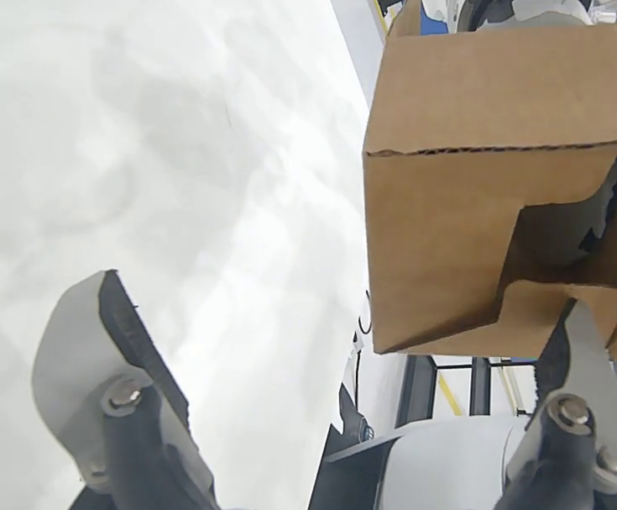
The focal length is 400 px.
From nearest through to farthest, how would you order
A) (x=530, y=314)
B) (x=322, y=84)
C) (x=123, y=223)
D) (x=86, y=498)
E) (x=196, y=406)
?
(x=86, y=498) → (x=530, y=314) → (x=123, y=223) → (x=196, y=406) → (x=322, y=84)

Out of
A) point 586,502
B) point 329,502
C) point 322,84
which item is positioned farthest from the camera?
point 329,502

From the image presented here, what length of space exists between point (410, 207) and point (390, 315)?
46 millimetres

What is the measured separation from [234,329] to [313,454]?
0.17 metres

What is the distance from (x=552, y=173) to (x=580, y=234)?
0.06 meters

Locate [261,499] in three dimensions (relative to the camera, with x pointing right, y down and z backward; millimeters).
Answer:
(-40, 202, -323)

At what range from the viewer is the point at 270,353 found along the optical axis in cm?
36.8

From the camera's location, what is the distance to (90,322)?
0.09 meters

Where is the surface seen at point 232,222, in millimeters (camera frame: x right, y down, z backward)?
(-63, -27, -350)

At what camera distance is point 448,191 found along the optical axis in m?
0.09

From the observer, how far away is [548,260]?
0.449 ft

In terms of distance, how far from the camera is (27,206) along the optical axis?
0.710 feet

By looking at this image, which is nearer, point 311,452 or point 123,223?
point 123,223

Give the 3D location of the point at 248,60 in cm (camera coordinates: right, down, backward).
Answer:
(-5.6, -18.4, -40.1)

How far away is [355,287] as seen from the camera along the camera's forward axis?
1.780 feet

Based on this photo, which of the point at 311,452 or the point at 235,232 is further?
the point at 311,452

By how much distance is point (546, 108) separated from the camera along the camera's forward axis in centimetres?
8.8

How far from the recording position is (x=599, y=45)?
4.31 inches

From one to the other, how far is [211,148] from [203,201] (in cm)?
4.8

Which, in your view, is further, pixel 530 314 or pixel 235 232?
pixel 235 232

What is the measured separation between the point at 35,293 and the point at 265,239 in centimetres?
20.2

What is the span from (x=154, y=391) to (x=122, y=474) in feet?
0.06

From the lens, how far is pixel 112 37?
275mm
